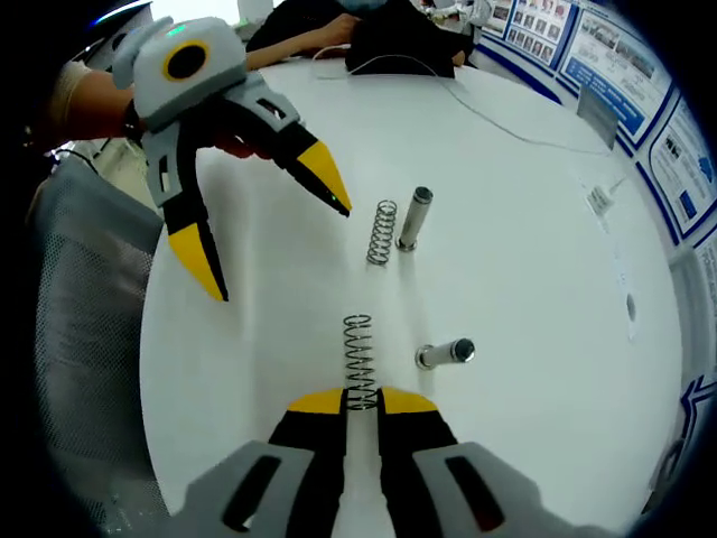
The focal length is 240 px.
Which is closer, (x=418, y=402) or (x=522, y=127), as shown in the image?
(x=418, y=402)

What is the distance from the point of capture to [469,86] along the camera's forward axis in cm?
33.5

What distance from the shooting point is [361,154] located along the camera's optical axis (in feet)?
0.717

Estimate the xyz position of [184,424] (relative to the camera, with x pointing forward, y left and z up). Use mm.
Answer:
(117, 139, -115)

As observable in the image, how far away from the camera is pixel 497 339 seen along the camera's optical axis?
154 millimetres

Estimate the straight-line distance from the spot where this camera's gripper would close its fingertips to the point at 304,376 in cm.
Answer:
4.5

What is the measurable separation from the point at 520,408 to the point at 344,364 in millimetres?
142

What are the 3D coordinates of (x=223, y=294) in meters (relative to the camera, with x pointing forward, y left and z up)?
(0.116, 0.078, -0.010)

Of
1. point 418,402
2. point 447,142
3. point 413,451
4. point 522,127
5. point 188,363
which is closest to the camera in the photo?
point 413,451

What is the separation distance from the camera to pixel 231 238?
0.580ft

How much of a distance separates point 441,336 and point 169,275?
9.28 inches

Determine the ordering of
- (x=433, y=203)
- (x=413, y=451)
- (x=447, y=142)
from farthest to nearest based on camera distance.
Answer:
(x=447, y=142) > (x=433, y=203) > (x=413, y=451)

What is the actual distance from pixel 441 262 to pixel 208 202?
0.225m

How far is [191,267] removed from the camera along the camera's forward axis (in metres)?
0.104

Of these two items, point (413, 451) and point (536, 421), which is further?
point (536, 421)

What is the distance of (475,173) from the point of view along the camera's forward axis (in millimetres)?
218

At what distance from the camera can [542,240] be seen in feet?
0.625

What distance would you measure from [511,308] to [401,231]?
0.109m

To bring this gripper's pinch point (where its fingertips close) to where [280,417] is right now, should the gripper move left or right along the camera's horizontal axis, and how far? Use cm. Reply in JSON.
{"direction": "left", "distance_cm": 5.8}

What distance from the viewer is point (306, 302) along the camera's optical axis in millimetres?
160

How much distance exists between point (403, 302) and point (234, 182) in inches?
7.84

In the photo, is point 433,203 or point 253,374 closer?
point 253,374

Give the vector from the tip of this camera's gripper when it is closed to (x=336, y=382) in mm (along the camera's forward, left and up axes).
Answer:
(14, 21, -6)

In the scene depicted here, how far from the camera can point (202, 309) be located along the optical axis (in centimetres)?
15.3

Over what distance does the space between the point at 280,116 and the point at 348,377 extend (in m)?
0.176

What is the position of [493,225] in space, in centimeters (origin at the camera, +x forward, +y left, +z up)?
(19.2, -12.1, 4.7)

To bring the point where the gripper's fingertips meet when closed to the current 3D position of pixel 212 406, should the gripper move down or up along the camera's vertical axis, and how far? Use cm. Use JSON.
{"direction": "down", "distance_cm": 3.2}
